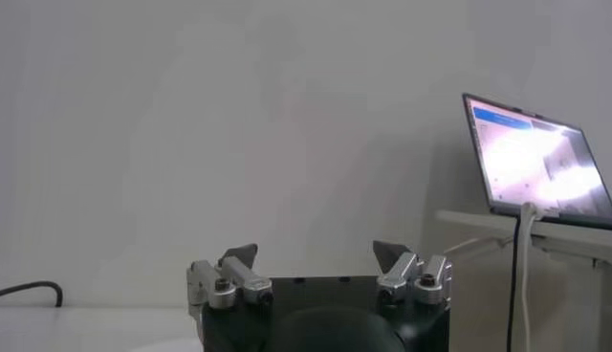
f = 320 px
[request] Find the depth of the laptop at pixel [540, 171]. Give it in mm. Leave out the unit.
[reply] 650
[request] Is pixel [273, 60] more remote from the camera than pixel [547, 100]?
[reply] no
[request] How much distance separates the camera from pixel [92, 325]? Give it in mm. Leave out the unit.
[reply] 432
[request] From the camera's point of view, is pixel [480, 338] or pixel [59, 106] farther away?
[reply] pixel [480, 338]
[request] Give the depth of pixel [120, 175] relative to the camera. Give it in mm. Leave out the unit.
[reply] 503
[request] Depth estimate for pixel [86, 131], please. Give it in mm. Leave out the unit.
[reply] 484
